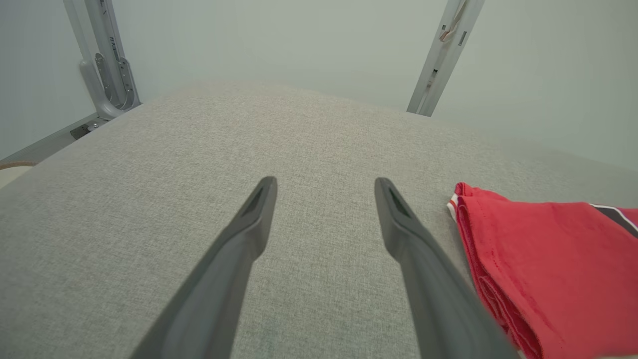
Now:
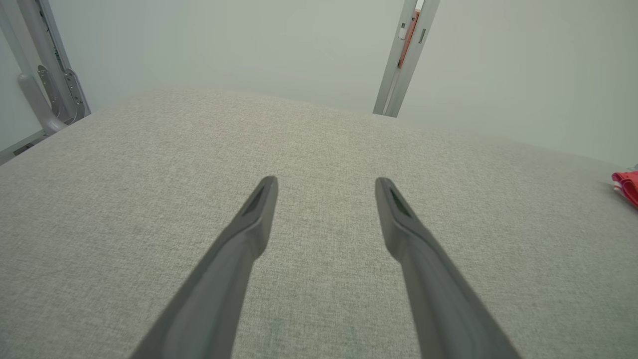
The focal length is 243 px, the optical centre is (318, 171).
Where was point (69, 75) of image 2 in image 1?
[122, 63]
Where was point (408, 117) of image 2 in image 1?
[443, 118]
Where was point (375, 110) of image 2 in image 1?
[408, 109]
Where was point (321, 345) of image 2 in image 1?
[373, 309]
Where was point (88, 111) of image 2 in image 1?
[137, 99]
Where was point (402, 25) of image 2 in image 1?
[443, 27]
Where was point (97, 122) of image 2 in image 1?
[163, 106]
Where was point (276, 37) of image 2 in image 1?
[317, 35]
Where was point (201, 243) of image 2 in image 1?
hidden
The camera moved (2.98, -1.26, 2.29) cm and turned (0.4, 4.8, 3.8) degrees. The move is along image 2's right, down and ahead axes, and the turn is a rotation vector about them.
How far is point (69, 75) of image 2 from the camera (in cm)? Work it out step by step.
Same point in image 1: (122, 63)
Lens distortion: too large to triangulate
Depth ≈ 74.0 cm
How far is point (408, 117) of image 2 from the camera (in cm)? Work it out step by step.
Same point in image 1: (443, 118)
Lens distortion: small
With the camera's turn undone = (443, 118) rotated by (-0.4, -4.8, -3.8) degrees = (415, 115)
Parallax in x = 415 − 408 = 7 px, too small to triangulate
Depth ≈ 77.0 cm
